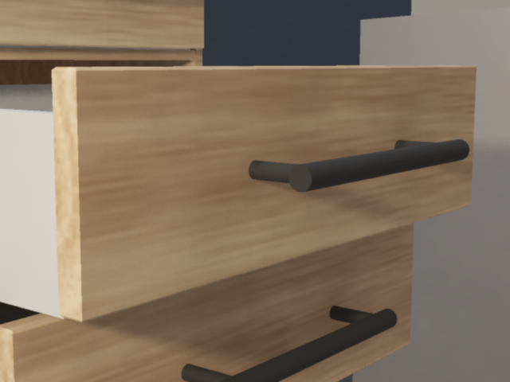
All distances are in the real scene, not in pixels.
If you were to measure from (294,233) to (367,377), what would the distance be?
0.90m

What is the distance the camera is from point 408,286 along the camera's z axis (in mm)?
572

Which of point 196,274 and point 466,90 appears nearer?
point 196,274

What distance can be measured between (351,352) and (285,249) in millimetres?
155

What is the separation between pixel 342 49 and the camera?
18.559ft

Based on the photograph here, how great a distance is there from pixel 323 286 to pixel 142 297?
0.19 meters

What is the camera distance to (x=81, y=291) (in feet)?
0.98

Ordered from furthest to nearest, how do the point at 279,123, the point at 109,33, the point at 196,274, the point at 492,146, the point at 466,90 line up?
the point at 492,146
the point at 109,33
the point at 466,90
the point at 279,123
the point at 196,274

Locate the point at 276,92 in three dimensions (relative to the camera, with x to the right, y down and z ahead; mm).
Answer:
(9, -42, 375)

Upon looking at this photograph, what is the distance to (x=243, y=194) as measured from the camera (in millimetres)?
363

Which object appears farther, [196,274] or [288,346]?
[288,346]

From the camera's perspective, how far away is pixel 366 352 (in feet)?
1.76

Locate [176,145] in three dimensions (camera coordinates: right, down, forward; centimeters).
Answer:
(-2.9, -1.7, 32.8)

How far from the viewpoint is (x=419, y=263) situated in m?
1.10

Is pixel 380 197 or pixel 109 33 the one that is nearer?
pixel 380 197

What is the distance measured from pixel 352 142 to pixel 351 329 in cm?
9.9

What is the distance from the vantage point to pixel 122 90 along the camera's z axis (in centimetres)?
30.4

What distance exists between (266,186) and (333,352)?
10.9 cm

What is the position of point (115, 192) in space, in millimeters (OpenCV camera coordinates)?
(-48, 1, 306)

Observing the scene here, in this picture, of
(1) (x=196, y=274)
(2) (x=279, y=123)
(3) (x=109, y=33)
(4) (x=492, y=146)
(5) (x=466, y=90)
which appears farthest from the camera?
(4) (x=492, y=146)

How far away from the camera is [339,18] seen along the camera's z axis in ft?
18.41

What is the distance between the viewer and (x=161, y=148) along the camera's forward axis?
12.67 inches
